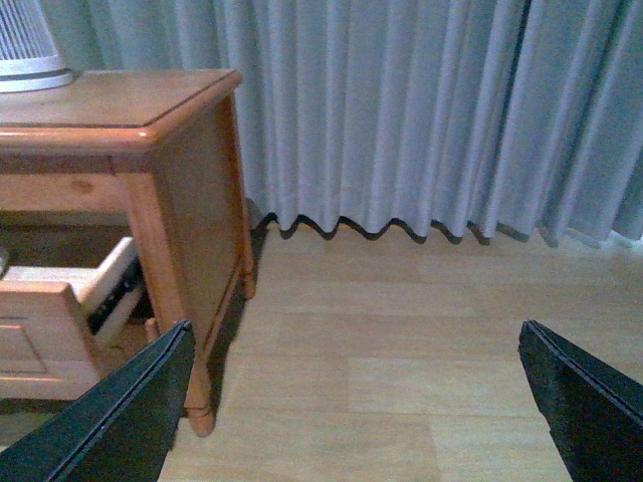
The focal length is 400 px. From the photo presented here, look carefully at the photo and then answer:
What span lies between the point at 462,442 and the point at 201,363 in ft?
1.430

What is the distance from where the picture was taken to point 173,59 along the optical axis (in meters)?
0.920

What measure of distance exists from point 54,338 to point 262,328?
1.730ft

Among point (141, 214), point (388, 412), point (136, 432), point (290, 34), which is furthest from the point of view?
point (290, 34)

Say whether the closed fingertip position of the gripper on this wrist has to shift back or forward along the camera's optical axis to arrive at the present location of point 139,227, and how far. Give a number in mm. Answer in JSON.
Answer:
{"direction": "forward", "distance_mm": 353}

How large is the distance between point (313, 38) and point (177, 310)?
69.7 cm

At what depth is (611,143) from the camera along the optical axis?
38.05 inches

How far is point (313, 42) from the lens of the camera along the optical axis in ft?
2.970

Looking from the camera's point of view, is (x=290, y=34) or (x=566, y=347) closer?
(x=566, y=347)

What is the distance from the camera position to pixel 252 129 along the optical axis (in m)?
0.999

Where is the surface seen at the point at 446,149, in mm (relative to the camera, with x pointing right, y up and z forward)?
(323, 251, 1035)

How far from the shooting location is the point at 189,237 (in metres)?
0.522

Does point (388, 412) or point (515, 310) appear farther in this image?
point (515, 310)

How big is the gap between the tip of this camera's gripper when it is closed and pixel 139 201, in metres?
0.400

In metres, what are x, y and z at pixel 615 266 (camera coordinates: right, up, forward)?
(0.803, -0.057, 1.083)

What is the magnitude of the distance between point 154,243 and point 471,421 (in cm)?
58.4

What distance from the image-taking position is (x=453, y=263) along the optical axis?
3.610 feet

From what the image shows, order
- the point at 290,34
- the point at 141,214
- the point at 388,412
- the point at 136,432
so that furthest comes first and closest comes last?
the point at 290,34 → the point at 388,412 → the point at 141,214 → the point at 136,432

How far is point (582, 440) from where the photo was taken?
0.080 m

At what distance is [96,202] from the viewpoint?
0.440 metres

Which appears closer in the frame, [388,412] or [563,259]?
[388,412]

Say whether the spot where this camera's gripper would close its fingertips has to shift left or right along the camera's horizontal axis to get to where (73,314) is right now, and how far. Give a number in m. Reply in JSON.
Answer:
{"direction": "left", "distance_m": 0.238}

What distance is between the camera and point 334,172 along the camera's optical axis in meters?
1.054

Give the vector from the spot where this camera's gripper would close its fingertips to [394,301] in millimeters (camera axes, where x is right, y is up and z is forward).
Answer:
(166, -112, 860)

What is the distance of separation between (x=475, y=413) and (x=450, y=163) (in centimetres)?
62.8

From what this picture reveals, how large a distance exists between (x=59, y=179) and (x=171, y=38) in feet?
2.046

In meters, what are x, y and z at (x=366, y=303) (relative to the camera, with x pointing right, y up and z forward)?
(0.106, -0.139, 0.958)
